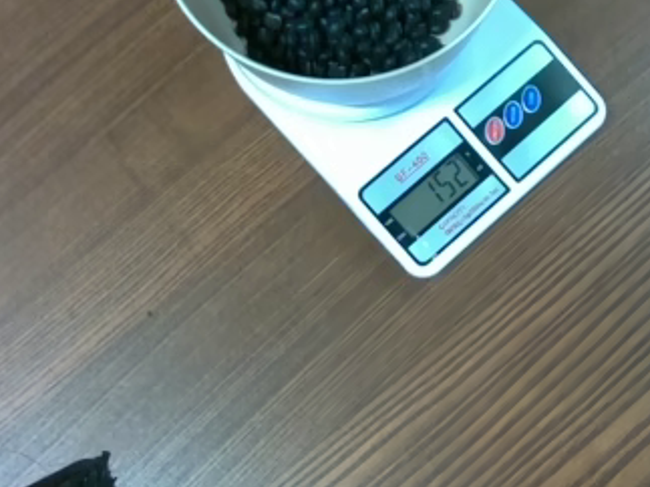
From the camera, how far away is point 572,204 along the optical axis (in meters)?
0.37

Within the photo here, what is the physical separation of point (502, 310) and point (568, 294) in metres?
0.04

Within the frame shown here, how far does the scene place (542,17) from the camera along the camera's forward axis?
0.39 metres

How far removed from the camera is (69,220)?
0.40m

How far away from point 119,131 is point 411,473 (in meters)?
0.26

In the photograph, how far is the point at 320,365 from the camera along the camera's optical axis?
1.210ft

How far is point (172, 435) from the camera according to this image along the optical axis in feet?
1.22

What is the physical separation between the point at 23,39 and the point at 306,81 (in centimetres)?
22.8

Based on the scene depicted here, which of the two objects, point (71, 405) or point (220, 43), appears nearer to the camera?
point (220, 43)

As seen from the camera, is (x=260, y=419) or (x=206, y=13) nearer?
(x=206, y=13)

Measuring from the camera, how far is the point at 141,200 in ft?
1.32

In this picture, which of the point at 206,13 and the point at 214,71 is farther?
the point at 214,71

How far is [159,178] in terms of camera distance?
402mm

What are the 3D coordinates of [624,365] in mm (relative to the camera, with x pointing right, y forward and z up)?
(169, 346, -69)

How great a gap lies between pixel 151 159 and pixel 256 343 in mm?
125

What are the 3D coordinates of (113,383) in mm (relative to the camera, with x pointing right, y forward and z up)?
(-114, 382, -78)

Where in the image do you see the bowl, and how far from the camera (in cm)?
[377,89], 30.4 cm

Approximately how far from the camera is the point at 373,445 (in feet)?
1.17
